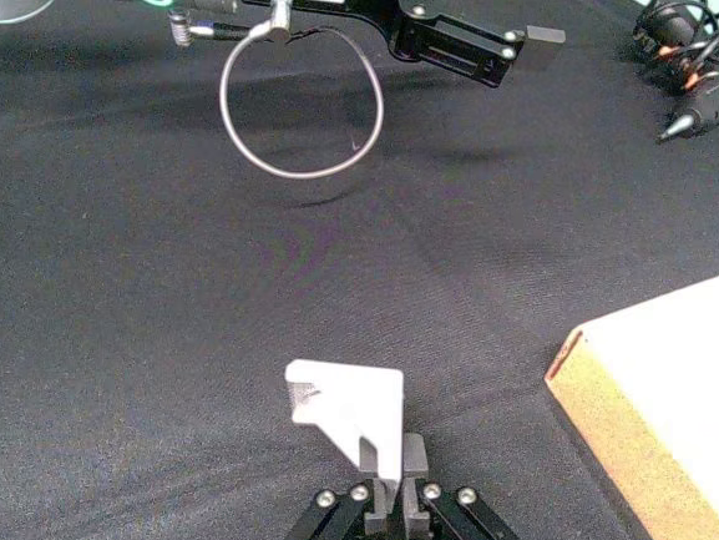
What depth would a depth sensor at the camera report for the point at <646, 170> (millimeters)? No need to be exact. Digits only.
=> 319
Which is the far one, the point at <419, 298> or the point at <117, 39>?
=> point at <117, 39>
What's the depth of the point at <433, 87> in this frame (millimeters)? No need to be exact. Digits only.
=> 370
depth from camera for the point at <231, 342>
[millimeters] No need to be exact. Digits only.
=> 218
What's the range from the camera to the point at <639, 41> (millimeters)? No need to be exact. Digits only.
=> 397
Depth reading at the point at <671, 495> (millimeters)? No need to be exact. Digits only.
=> 160
